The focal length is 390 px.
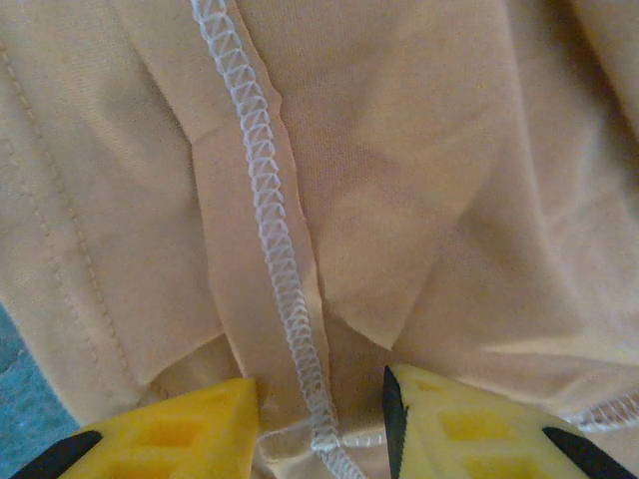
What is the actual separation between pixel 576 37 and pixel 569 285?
6.0cm

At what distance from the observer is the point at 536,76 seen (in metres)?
0.091

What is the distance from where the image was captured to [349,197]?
89mm

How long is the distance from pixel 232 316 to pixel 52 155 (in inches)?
1.98

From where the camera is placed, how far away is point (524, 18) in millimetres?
86

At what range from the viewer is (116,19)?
2.84 inches

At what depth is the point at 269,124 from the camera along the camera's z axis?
0.271 ft

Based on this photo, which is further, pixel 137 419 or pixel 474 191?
pixel 474 191

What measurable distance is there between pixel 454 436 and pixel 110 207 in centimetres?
8.3

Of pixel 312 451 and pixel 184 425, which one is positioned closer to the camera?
pixel 184 425

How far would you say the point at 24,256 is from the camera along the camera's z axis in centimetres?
8.2

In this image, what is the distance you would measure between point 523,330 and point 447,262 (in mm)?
29

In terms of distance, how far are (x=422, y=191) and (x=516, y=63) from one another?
0.036 m

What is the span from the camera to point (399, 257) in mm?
93

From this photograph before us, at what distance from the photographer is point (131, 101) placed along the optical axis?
76mm

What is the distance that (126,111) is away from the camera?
0.076 m

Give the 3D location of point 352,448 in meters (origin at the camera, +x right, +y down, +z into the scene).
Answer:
(0.011, 0.057, 0.107)

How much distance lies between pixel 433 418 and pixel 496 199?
54 millimetres

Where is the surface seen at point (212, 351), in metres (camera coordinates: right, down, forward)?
(-0.025, 0.027, 0.094)

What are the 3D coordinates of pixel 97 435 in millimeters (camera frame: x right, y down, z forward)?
(-36, 33, 65)
